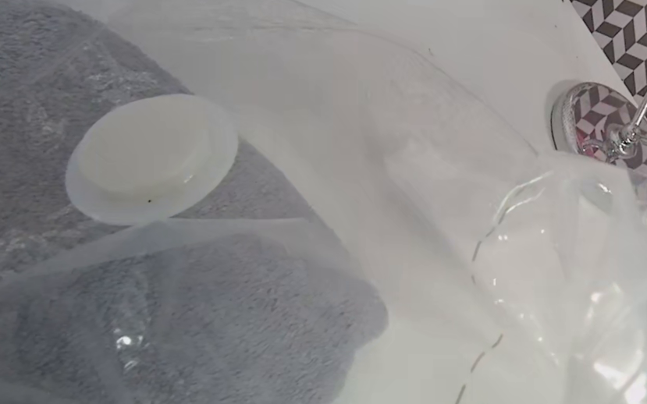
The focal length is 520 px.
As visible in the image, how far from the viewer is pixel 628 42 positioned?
1.944 ft

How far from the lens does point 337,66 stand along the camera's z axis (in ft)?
1.412

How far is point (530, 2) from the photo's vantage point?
0.565m

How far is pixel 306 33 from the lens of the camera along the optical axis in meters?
0.438

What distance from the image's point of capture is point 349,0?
0.486m

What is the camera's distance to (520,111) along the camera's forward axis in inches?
19.57
